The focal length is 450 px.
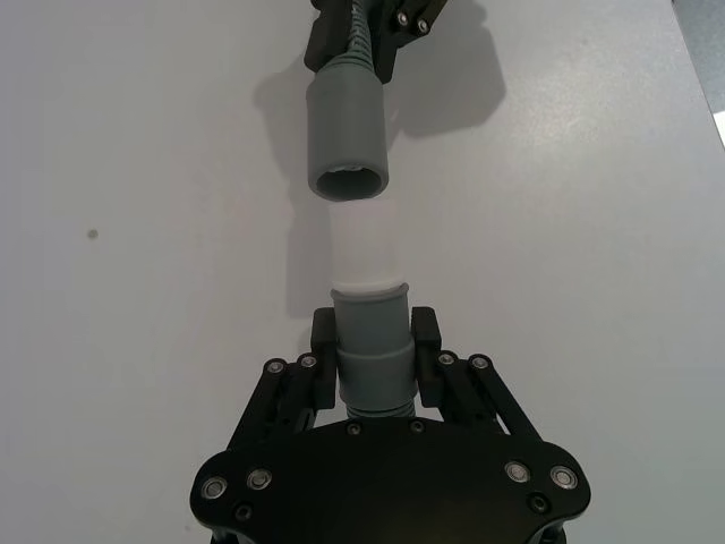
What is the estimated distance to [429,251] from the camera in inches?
8.46

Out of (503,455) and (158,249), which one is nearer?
(503,455)

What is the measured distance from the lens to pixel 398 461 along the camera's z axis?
105 mm

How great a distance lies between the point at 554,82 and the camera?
212 millimetres

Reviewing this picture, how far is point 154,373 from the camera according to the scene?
8.91 inches

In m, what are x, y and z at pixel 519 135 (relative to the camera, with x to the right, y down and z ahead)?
(0.076, -0.066, 0.213)

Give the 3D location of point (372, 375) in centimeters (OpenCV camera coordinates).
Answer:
(0.4, 3.5, 15.2)

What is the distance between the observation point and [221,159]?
23.0 centimetres

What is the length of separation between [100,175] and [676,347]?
11.84 inches

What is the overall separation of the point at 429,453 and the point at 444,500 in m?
0.013

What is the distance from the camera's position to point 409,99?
0.720 feet

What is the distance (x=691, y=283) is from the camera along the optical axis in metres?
0.201

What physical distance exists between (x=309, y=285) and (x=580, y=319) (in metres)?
0.129

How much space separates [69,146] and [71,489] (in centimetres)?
17.9

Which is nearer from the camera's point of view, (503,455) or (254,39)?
(503,455)

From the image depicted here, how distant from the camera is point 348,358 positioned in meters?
0.154

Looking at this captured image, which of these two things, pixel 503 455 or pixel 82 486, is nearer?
pixel 503 455

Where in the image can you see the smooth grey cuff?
(372, 339)
